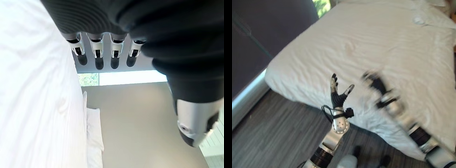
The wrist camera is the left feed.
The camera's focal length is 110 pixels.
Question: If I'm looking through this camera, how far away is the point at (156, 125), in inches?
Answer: 50.9in

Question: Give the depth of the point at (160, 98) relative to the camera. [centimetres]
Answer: 151.1cm

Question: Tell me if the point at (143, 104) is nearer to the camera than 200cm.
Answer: yes

